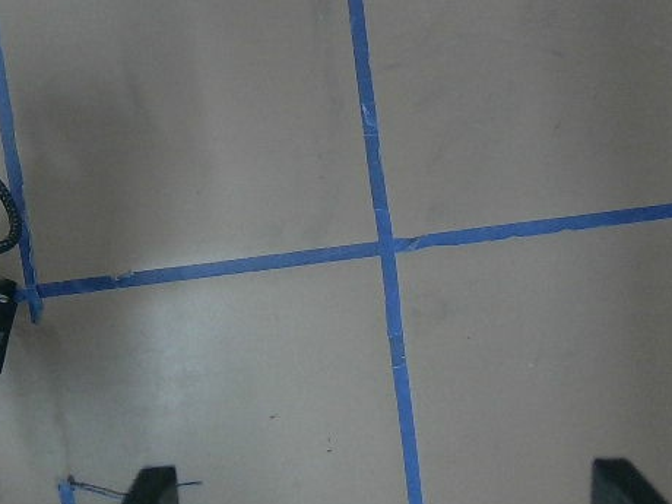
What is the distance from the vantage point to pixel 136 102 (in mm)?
454

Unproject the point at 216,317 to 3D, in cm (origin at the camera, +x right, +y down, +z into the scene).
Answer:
(-8.3, 4.6, 47.3)

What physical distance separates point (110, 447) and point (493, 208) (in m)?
0.32

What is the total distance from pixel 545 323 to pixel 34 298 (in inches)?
13.99

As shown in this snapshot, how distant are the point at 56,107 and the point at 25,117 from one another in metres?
0.02

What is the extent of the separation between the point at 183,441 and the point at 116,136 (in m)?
0.22

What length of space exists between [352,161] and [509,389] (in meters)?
0.19

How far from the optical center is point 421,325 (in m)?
0.47

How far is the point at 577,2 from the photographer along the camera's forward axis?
44.7cm

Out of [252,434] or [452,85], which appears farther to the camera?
[252,434]

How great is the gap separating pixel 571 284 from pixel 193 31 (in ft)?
1.01

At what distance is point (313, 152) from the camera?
45.9cm

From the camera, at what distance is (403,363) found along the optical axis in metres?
0.48

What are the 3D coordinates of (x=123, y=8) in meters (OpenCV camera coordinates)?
(-0.141, -0.162, 0.446)

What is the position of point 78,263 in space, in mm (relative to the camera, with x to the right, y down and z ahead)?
(-178, 8, 468)

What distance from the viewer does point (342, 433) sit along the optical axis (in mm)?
484

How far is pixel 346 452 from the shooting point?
486 mm

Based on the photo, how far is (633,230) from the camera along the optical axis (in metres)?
0.47

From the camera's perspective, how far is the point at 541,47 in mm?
451
